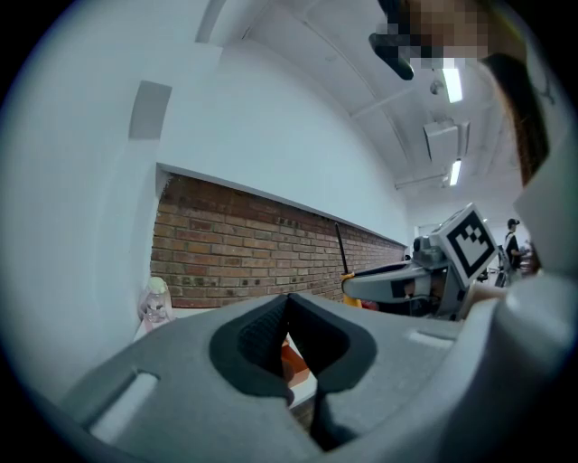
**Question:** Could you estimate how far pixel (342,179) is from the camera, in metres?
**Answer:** The distance between the lens and pixel (342,179) is 1.203 m.

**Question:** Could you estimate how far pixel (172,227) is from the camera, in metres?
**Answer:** The distance between the lens and pixel (172,227) is 0.559 m.

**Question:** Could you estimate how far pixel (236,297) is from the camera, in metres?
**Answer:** The distance between the lens and pixel (236,297) is 0.723 m.

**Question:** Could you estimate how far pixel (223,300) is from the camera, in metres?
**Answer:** The distance between the lens and pixel (223,300) is 0.679 m.

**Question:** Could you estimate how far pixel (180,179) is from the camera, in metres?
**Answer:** The distance between the lens and pixel (180,179) is 0.580 m.

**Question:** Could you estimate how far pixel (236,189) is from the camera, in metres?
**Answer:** The distance between the lens and pixel (236,189) is 0.762 m.

